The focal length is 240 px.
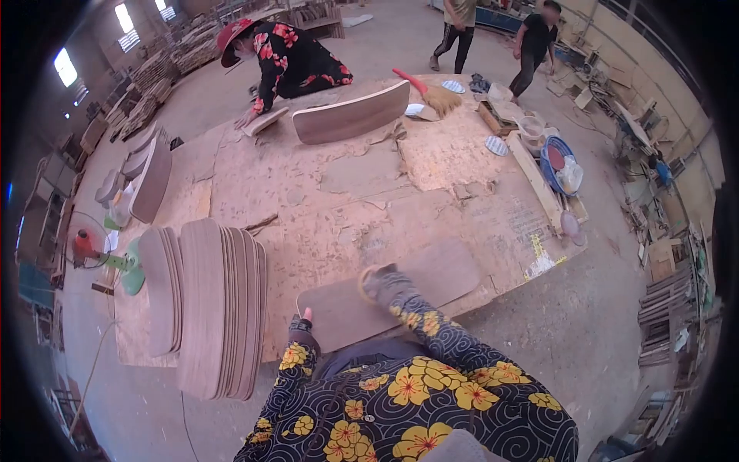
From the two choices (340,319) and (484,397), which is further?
(340,319)

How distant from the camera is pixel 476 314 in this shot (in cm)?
144.2

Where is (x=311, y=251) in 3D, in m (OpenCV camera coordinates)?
(-0.187, 0.032, 0.758)

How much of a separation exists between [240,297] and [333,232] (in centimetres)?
37.1

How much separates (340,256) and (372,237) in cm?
11.8

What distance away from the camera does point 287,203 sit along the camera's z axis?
0.817 metres

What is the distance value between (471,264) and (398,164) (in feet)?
1.462

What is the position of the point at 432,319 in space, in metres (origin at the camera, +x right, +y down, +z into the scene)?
(0.137, 0.167, 0.483)

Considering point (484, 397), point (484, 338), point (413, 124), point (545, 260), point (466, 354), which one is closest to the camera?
point (484, 397)

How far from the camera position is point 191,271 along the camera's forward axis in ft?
1.908

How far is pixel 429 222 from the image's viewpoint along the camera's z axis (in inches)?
30.52

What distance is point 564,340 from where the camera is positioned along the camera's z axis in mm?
1278

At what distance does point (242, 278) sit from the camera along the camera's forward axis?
2.116 feet

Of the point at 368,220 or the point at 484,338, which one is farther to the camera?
the point at 484,338

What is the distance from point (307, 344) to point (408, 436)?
0.368 m

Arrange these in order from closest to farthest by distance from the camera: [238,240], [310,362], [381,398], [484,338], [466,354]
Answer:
[381,398]
[466,354]
[310,362]
[238,240]
[484,338]

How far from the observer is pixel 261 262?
2.303 ft

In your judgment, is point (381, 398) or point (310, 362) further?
point (310, 362)

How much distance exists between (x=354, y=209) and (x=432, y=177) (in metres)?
0.319

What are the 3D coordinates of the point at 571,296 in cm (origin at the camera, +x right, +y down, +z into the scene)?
(168.2, 45.0, 139.4)

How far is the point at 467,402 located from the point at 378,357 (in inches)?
9.41

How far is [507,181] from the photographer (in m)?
0.846

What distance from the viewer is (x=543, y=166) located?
713 millimetres
